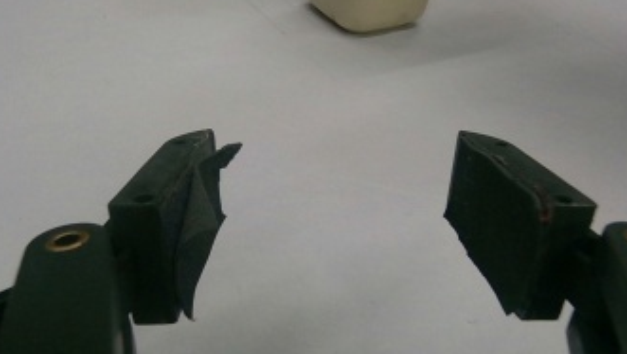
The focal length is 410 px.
- Need depth of the surface at 262,148 from the camera.
- Approx. 21.5 centimetres
- how far away is the surface at 125,110 from the camera in this shot
- Approx. 22.7 centimetres
- What is the depth value of the surface at 576,177?
- Approx. 22.2 centimetres
